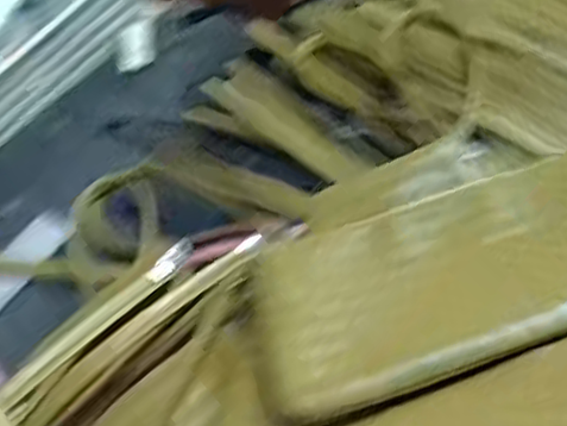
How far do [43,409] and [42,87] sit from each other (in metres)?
0.29

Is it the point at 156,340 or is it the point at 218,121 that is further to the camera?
the point at 218,121

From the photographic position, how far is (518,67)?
0.53 metres

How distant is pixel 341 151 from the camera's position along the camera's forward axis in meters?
0.53

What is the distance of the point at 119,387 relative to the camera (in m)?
0.44

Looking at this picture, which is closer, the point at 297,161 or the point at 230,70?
the point at 297,161

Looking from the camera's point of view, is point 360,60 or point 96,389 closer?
point 96,389

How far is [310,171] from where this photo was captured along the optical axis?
0.52m

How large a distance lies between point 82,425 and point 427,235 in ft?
0.68

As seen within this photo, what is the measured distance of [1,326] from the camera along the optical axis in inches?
21.26

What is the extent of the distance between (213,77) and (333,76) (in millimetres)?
85

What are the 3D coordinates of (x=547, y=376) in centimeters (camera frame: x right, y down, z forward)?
(11.5, 7.2, 33.2)

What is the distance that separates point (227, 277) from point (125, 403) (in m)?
0.08

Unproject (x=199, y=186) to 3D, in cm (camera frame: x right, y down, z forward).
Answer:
(-5.5, -1.8, 54.3)

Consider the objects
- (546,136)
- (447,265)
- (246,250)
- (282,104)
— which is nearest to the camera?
(447,265)

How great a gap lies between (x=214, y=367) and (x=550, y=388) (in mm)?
182

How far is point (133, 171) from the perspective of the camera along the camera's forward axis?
565 millimetres

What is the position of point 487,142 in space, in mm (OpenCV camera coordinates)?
(137, -48, 513)

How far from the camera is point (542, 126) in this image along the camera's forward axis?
19.95 inches

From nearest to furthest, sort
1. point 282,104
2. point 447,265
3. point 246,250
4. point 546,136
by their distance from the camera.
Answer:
point 447,265
point 246,250
point 546,136
point 282,104

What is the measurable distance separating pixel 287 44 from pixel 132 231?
172 millimetres

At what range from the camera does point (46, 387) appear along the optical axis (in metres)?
0.45

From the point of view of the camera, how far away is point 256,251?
1.431ft
